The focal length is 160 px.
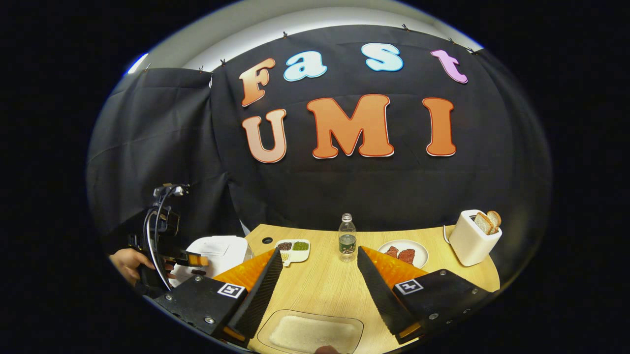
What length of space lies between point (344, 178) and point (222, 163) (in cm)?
81.0

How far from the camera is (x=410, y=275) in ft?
0.253

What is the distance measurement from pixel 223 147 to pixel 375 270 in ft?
3.479

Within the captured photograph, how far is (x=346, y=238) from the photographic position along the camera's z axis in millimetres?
476

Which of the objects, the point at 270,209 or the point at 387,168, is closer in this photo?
the point at 387,168

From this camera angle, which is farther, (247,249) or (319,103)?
(319,103)

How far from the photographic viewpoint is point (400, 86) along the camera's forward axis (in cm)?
51.0

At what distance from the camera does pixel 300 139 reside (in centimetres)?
72.9

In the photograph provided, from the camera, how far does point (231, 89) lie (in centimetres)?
73.5

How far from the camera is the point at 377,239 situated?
618mm

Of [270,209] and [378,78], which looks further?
[270,209]

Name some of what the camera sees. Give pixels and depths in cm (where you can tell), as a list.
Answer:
- cooker [216, 253]
- table [325, 285]: 41.0 cm

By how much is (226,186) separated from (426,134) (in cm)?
125.1

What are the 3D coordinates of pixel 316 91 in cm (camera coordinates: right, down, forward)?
(0.1, -47.1, 62.9)

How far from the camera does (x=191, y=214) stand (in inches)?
35.11

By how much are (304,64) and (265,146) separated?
1.791 ft

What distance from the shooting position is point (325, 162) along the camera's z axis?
2.403 feet

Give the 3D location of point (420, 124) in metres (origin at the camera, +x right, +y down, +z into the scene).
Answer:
(0.456, -0.282, 0.543)
